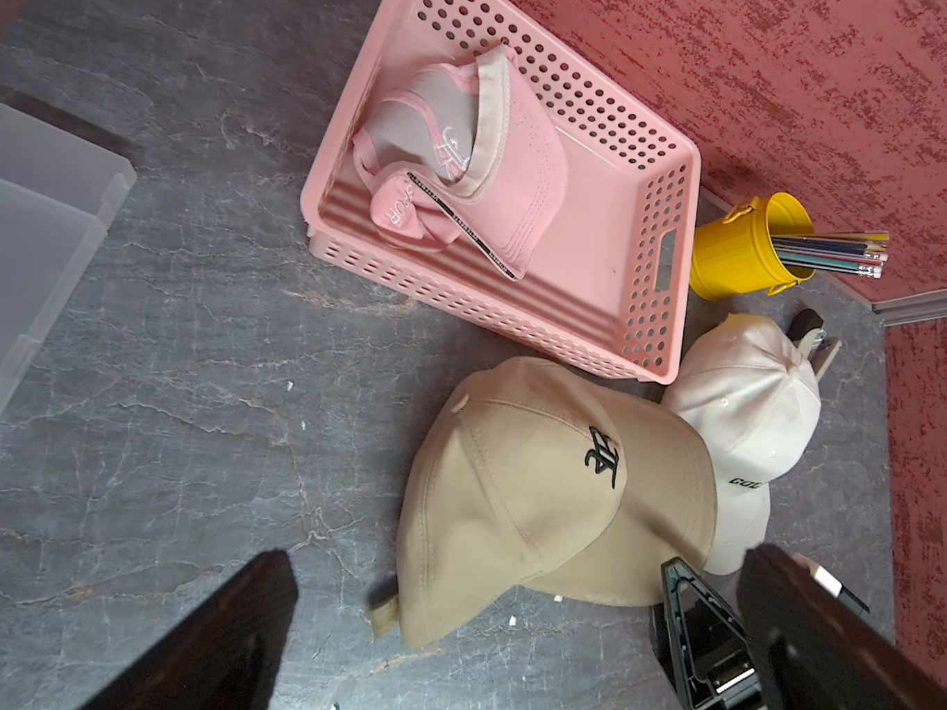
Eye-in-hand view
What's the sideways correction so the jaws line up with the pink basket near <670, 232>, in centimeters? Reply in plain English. 16.2 cm to the right or so.
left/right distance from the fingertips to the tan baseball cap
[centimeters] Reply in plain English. 0.6 cm to the right, more or less.
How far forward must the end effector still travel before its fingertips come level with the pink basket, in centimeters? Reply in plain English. Roughly 41.2 cm.
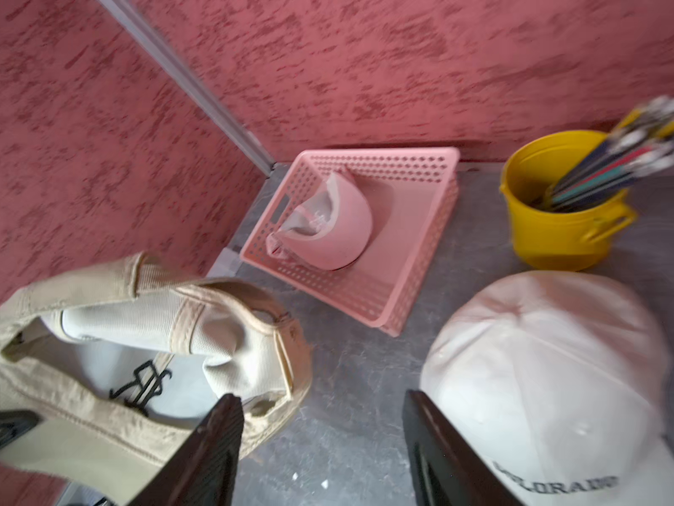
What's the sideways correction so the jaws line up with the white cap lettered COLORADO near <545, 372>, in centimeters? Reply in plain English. 16.4 cm to the right or so.
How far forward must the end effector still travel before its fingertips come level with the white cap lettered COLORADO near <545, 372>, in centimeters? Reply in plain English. Roughly 8.5 cm.
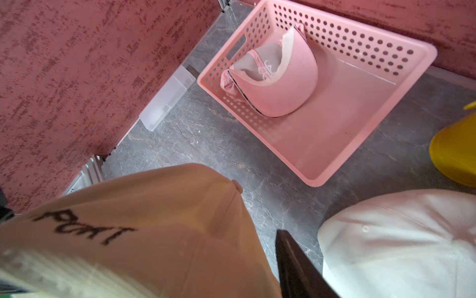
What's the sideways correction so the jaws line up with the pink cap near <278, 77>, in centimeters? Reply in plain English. 9.6 cm to the right or so.
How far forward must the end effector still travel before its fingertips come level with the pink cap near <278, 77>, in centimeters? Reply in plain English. Roughly 35.0 cm.
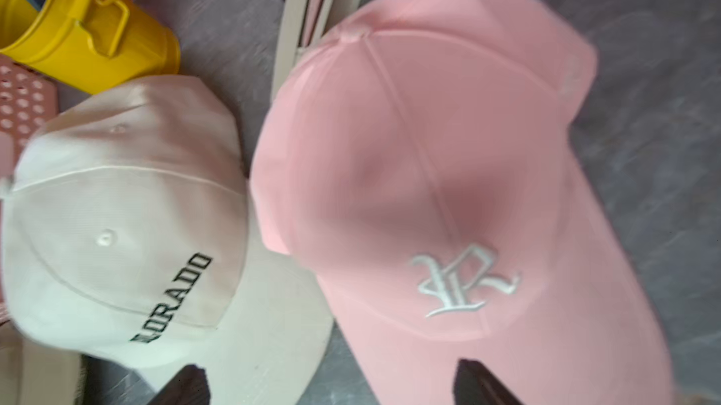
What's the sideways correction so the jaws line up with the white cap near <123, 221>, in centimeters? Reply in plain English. 11.8 cm to the left or so.
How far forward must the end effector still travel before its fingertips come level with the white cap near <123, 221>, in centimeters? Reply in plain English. Roughly 10.1 cm.
